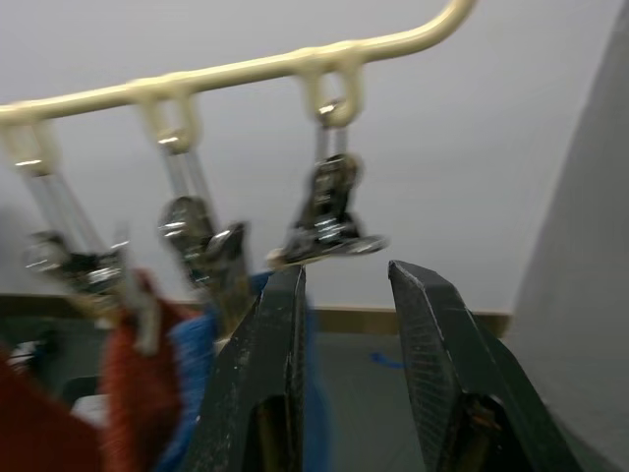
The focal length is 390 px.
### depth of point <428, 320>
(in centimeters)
7.6 cm

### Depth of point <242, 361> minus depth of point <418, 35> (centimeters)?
-10.1 cm

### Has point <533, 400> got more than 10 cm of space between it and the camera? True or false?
False

